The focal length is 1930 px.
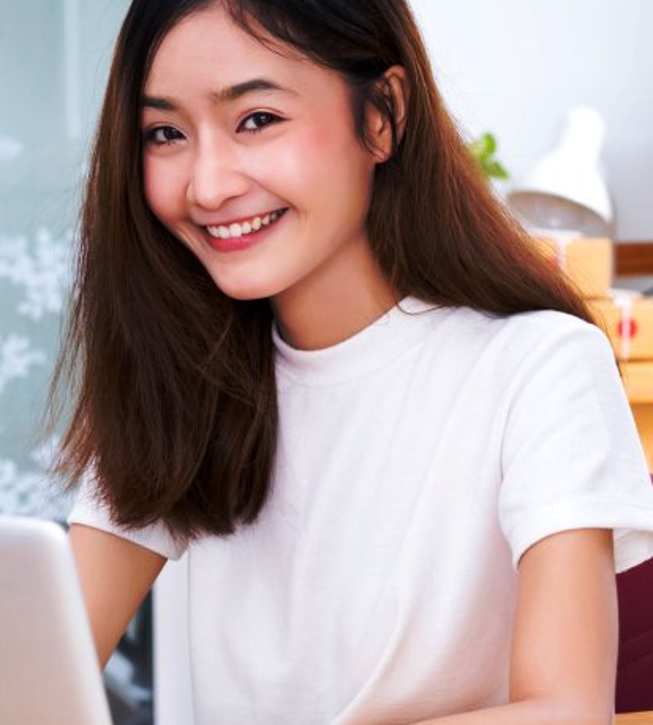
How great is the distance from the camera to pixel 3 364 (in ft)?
9.65

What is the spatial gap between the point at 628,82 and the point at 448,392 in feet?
6.35

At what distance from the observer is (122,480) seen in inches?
56.1

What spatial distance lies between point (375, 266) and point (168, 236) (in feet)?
0.52

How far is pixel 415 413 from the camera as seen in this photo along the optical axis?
4.67 ft

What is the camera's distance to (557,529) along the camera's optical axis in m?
1.24

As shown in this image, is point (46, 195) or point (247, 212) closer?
point (247, 212)

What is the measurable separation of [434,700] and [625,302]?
1.50m

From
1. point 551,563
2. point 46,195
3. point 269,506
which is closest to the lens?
point 551,563

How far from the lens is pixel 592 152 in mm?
3046

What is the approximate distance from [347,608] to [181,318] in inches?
9.9

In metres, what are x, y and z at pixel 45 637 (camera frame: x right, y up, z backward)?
(-0.12, -0.11, -0.80)

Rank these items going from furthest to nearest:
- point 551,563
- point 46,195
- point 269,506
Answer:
point 46,195 → point 269,506 → point 551,563

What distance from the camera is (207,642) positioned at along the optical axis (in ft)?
4.85

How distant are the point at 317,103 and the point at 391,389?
0.23 metres

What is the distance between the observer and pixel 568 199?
3005 mm

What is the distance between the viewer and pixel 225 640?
1466 millimetres

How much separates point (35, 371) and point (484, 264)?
161 centimetres

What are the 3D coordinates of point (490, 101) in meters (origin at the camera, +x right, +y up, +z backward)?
(0.27, 0.43, -3.18)

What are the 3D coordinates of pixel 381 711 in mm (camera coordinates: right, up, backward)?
(40, -251, -1384)

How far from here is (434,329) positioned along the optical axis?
145 cm

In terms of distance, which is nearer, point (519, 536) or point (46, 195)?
point (519, 536)

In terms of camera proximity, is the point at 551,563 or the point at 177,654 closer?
the point at 551,563
